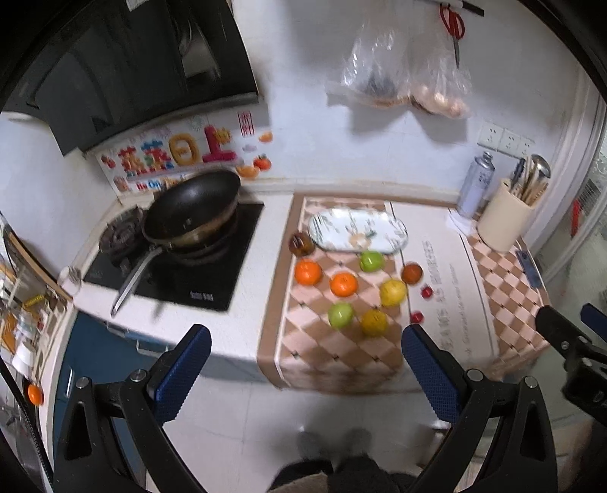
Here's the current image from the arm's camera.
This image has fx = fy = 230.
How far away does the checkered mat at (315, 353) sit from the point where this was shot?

45.3cm

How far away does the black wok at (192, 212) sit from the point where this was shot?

66.8cm

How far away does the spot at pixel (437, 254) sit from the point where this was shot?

58.9cm

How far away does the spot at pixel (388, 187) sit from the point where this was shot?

73.2cm

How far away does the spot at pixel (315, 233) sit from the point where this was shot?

63.7cm

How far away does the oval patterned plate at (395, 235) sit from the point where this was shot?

62.8cm

